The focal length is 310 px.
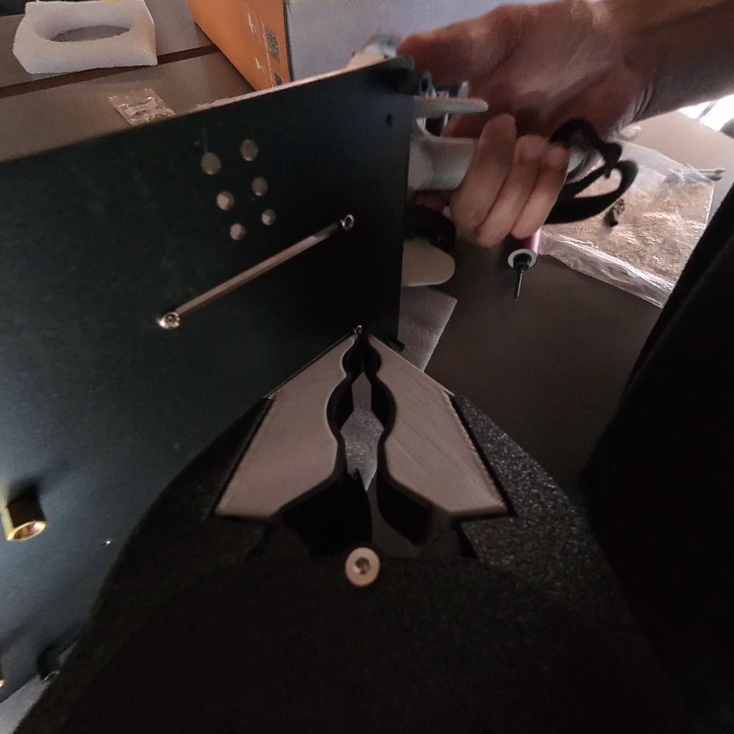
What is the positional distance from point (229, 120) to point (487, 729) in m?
0.119

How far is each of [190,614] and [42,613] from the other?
0.386 feet

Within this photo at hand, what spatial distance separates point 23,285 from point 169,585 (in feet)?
0.208

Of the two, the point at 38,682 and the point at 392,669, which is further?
the point at 38,682

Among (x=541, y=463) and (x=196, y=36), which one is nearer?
(x=541, y=463)

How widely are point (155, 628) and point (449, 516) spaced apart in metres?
0.052

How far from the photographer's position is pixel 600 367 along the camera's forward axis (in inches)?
7.93

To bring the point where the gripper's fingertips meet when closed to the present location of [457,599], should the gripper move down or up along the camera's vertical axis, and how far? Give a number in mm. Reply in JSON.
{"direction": "down", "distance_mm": 50}

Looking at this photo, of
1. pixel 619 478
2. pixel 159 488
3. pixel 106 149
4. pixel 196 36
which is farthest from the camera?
pixel 196 36

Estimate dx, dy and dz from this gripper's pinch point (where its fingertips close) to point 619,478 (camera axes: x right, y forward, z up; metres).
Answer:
(0.130, 0.006, -0.072)

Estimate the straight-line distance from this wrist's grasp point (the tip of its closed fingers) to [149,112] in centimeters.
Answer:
32.7

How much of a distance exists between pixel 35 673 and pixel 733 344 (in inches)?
11.46

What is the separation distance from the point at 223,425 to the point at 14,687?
0.413 feet

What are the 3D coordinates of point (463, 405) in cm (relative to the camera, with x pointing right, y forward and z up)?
(2.9, 9.2, -1.1)

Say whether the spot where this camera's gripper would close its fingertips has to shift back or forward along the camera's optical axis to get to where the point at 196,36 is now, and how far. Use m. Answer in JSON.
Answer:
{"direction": "forward", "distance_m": 0.206}

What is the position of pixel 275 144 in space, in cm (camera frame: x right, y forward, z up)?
(-2.5, 8.4, 6.1)

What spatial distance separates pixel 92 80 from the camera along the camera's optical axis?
30.3cm

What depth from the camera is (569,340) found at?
0.209 m

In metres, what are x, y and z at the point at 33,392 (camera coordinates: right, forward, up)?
(-0.076, 0.071, -0.006)

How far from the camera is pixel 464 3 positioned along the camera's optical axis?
26.3 cm

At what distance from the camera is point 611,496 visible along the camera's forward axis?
0.160 m

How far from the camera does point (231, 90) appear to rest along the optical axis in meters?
0.314

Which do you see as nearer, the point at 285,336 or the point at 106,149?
the point at 106,149

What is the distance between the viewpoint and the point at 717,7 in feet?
0.516

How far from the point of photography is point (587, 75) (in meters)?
0.167

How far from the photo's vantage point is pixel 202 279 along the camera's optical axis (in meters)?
0.086

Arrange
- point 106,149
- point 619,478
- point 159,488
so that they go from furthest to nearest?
point 619,478, point 159,488, point 106,149
